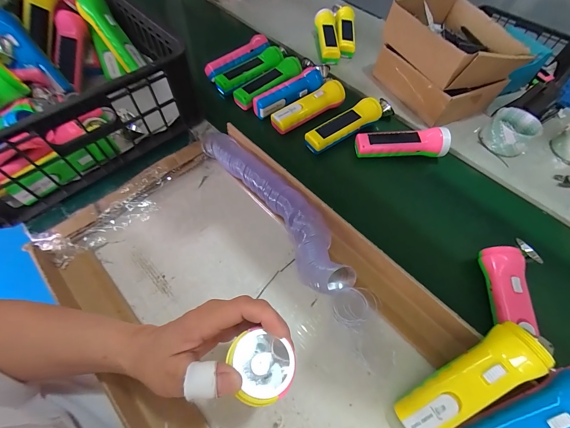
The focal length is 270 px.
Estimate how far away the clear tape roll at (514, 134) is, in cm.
52.9
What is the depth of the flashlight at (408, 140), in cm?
50.6
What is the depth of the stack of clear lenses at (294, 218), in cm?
41.7
